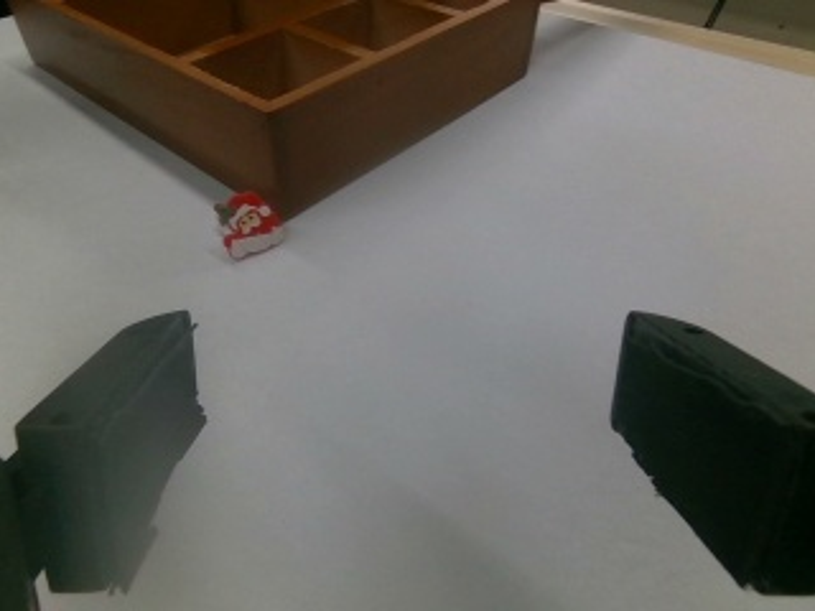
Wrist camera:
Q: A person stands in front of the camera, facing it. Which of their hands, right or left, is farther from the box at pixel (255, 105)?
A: Left
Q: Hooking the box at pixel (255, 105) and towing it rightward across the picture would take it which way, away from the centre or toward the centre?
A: Toward the centre
